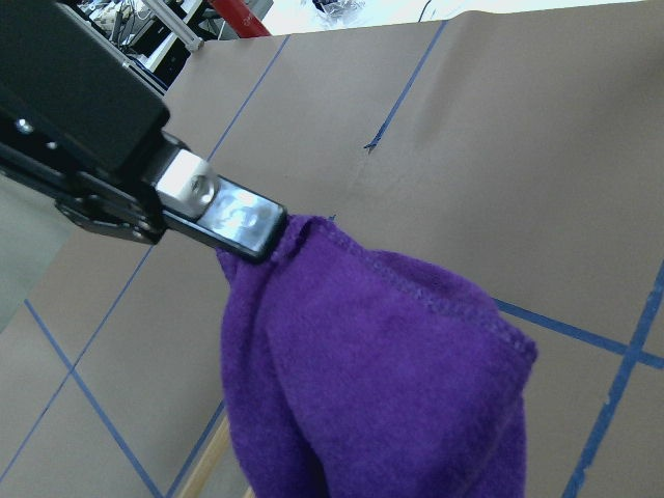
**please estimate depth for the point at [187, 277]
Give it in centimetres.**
Maybe 82.3 centimetres.

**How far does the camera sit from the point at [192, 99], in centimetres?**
Around 116.4 centimetres.

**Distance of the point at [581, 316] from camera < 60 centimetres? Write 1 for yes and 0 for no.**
1

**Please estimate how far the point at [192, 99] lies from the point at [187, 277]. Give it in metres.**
Estimated: 0.543 metres.

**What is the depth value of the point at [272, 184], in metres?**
I'd estimate 0.808 metres.

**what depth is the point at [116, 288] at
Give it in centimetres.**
Around 94.2 centimetres.

